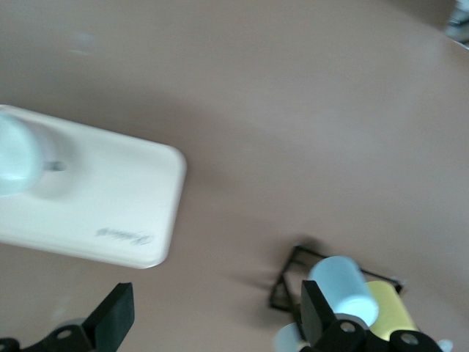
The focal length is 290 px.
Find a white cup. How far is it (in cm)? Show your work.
Position in the image: (16, 155)
Endpoints: (22, 123), (22, 191)
Span in the image = 191 - 123 = 68 px
Real span ≈ 9.9 cm
Depth = focal length · real span / span in the image = 290 · 9.9 / 68 = 42.2 cm
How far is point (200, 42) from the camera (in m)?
0.421
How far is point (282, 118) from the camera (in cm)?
45.6
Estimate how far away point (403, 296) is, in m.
0.559
